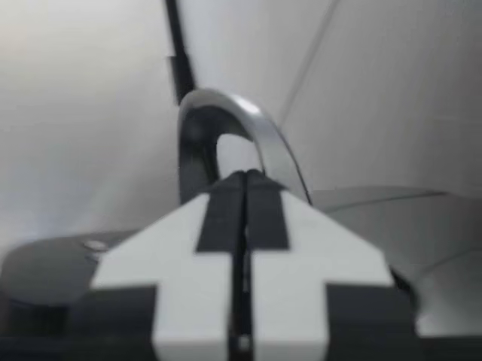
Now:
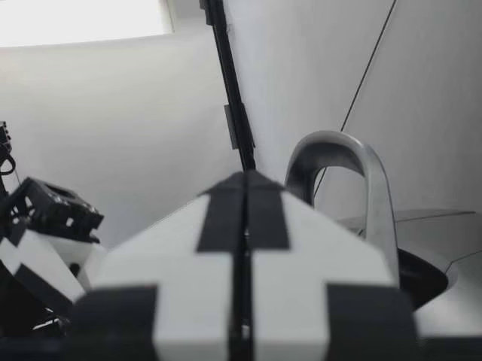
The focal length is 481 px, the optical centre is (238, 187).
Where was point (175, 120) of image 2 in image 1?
[111, 71]
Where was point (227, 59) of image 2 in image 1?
[170, 2]
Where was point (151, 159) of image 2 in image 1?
[83, 114]
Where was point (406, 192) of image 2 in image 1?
[364, 163]
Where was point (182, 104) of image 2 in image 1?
[119, 52]
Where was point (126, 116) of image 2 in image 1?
[52, 64]
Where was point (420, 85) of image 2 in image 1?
[388, 33]
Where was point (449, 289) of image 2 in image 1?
[421, 308]
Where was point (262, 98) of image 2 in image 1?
[208, 48]
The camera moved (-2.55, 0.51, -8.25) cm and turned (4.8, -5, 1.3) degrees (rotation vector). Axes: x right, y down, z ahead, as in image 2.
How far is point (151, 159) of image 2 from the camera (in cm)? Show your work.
In image 1: (83, 114)
Lens distortion: small
Corrected for the turn = (83, 114) rotated by (-4.8, 5, -1.3) degrees = (128, 159)
Shift in x = 128 - 151 = -23 px
Pixels from centre = 128 - 238 = -110 px
Depth = (focal length × move right - pixels from centre × move ahead) / shift = (481 × (-2.55) - (-110) × (-8.25)) / (-23) = (-1226.55 - 907.5) / (-23) = -2134.05 / (-23) = 92.8 cm
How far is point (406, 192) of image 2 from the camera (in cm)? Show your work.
In image 1: (364, 163)
Lens distortion: small
Corrected for the turn = (364, 163) rotated by (-4.8, 5, -1.3) degrees = (410, 200)
Shift in y = 200 - 192 = 8 px, too small to triangulate
Estimated depth ≈ 50.5 cm
